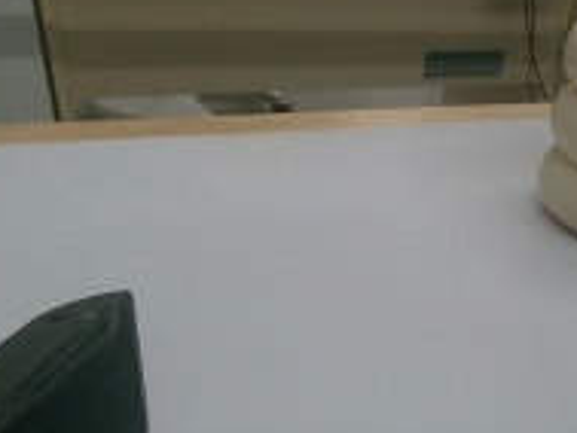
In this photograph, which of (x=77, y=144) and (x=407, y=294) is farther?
(x=77, y=144)

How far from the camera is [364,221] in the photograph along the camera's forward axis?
327mm

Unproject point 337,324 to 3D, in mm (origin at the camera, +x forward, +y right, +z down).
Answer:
(250, 19, 41)

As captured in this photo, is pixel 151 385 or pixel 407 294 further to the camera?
pixel 407 294

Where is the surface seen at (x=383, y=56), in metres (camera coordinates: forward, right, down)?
(1.539, 0.221, -0.366)

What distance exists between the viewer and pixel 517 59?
5.287ft

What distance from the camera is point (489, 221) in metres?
0.329

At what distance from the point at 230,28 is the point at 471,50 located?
1.871 feet

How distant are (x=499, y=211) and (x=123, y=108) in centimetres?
122.9

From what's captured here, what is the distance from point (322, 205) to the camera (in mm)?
340

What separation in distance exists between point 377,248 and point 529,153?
0.169m

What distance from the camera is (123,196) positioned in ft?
1.135

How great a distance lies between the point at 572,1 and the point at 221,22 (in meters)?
0.832

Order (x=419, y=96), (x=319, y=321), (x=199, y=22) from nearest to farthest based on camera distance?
(x=319, y=321)
(x=199, y=22)
(x=419, y=96)

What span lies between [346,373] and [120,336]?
0.151 metres

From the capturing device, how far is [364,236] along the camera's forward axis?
31.2cm

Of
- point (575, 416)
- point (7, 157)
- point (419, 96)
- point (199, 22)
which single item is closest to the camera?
point (575, 416)

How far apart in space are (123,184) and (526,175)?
0.738 feet

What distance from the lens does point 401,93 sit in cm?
158.4

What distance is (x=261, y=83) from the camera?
1.511 m

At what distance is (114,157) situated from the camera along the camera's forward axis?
391mm

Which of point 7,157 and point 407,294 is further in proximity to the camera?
point 7,157

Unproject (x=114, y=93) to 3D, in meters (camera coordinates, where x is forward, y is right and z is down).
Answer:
(1.451, -0.349, -0.250)
